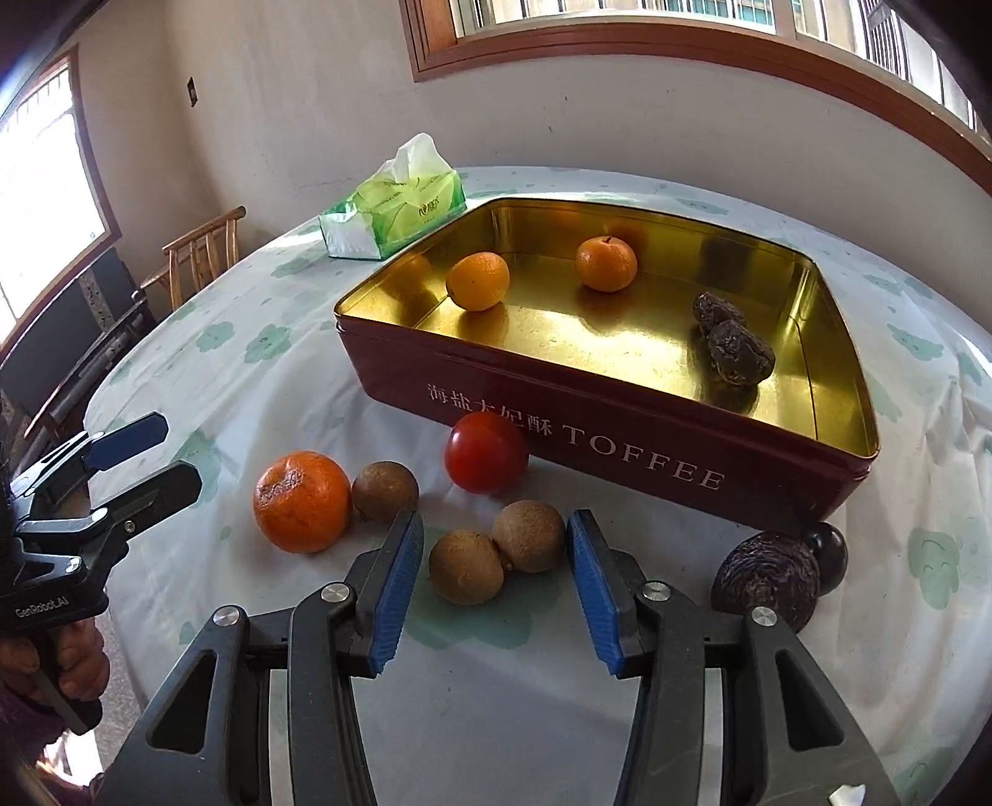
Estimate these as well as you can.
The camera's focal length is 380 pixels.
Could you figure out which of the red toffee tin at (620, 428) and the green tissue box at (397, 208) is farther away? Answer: The green tissue box.
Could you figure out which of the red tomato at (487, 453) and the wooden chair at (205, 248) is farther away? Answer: The wooden chair.
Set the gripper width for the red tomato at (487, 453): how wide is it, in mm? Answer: About 30 mm.
